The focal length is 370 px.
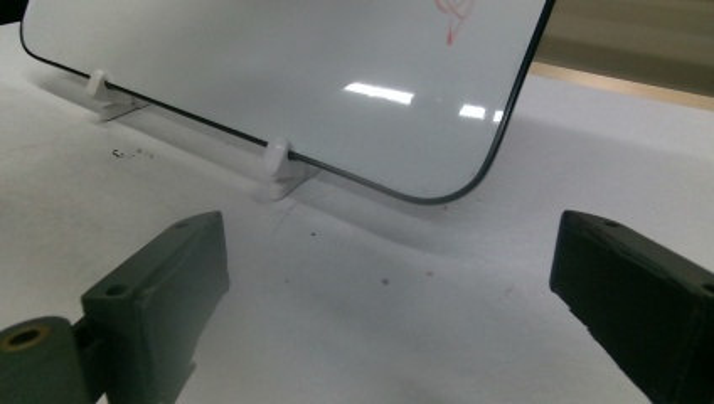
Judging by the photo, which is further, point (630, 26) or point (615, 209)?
point (630, 26)

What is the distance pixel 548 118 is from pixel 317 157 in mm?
206

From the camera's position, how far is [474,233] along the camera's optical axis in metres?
0.197

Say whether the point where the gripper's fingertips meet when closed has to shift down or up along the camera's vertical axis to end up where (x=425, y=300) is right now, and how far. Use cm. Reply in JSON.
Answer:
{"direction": "down", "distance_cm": 3.8}

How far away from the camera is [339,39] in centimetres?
19.2

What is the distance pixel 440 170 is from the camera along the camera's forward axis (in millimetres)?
170

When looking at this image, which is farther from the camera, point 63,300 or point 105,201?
point 105,201

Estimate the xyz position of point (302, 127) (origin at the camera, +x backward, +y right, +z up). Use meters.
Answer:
(-0.197, -0.029, 0.040)

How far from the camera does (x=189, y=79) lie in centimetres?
23.0

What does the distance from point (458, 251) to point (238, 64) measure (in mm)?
164

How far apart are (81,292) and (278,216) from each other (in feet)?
0.314

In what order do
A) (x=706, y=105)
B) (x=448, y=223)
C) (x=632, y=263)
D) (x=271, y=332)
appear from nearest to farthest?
(x=632, y=263)
(x=271, y=332)
(x=448, y=223)
(x=706, y=105)

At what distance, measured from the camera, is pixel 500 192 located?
8.84 inches

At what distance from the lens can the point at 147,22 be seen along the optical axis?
24.8cm

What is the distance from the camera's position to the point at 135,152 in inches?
9.65

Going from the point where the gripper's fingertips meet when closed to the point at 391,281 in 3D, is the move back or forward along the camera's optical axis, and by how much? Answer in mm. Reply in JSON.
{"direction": "forward", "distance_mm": 59}

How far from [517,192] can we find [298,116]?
139mm

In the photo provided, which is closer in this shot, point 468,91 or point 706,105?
point 468,91

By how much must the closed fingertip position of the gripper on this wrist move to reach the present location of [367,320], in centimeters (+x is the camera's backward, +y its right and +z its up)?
(-4.4, -0.4, -4.4)

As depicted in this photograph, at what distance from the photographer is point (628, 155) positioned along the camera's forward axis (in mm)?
255

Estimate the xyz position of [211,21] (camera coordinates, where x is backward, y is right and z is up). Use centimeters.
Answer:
(-22.5, -9.0, 11.2)

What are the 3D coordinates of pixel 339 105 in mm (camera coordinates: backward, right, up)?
(-190, -9, 50)

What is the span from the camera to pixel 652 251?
2.78 inches

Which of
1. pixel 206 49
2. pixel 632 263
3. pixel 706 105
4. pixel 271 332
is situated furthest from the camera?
pixel 706 105

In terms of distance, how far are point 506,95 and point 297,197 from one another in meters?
0.122

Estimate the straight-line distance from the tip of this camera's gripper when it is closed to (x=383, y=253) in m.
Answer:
0.074

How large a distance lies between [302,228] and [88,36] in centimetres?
23.4
